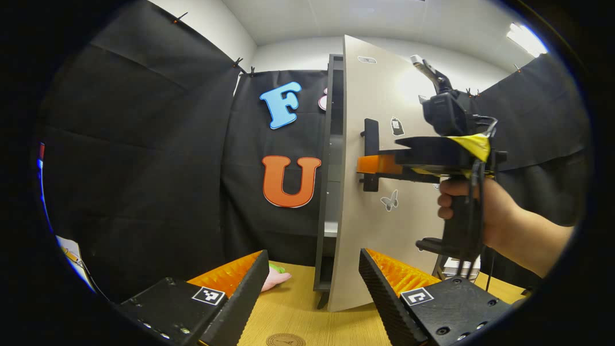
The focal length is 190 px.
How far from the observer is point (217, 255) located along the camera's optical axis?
0.880 metres

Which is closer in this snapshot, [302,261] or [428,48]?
[302,261]

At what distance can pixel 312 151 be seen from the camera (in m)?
0.959

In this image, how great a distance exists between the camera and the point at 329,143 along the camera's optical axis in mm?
470

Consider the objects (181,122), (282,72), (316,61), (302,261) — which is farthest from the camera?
(316,61)

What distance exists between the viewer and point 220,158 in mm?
947

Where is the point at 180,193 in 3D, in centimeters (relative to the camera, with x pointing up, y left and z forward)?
(-10.9, 61.0, 72.4)

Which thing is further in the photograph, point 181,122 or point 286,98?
point 286,98

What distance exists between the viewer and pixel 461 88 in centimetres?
101.7

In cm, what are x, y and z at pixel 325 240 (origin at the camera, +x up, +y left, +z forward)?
(-20.2, -4.6, 45.0)

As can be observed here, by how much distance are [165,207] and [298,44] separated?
2030 millimetres

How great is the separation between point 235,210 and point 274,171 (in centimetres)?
34.0

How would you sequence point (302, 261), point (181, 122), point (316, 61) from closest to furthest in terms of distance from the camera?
point (181, 122)
point (302, 261)
point (316, 61)

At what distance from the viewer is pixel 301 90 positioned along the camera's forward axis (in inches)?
41.41

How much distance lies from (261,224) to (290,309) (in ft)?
1.814

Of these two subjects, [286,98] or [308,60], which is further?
[308,60]

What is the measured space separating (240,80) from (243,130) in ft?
1.493

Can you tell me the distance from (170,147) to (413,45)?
7.341ft

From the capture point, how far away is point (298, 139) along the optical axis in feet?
3.233

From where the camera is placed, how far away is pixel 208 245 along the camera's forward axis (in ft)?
2.752

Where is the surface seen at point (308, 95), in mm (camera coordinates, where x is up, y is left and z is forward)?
(536, 3, 1040)

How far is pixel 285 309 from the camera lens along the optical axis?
1.443ft

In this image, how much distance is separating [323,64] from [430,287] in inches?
71.57
